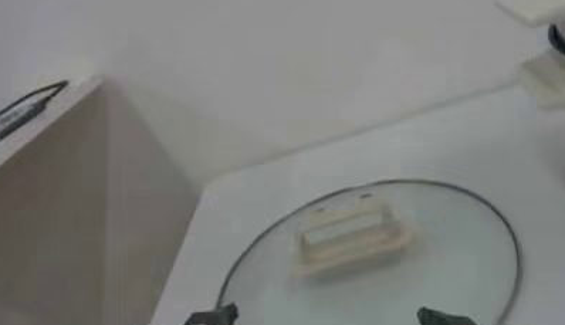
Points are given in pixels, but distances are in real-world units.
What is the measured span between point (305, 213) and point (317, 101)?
0.196 metres

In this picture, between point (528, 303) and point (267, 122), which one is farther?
point (267, 122)

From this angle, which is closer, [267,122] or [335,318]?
[335,318]

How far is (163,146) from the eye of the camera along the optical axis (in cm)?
72.4

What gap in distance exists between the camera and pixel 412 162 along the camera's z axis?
555mm

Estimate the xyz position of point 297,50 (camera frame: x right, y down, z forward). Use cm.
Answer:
(2.1, -14.9, 63.9)

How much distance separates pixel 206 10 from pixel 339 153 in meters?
0.256

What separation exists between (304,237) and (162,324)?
0.184 metres

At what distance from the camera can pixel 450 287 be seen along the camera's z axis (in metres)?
0.369

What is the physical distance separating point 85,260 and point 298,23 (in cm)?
55.4

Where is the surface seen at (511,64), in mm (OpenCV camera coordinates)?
(309, -131, 619)

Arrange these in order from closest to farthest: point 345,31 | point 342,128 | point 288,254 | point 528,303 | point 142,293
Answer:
point 528,303
point 288,254
point 345,31
point 342,128
point 142,293

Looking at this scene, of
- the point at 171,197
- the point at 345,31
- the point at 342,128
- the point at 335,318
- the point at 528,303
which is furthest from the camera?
the point at 171,197

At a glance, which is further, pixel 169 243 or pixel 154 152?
pixel 169 243

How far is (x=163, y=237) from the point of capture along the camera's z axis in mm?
801

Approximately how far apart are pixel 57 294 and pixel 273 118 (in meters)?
0.546

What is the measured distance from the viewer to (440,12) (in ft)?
1.967

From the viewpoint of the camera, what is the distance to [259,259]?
1.630 feet

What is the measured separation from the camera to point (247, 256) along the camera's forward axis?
50.9cm

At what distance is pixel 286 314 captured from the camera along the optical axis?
0.412m

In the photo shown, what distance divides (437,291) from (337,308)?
8.7 centimetres

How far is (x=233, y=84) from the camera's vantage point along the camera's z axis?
66.9 centimetres

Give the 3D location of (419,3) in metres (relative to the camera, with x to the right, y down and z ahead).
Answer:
(0.174, -0.201, 0.598)
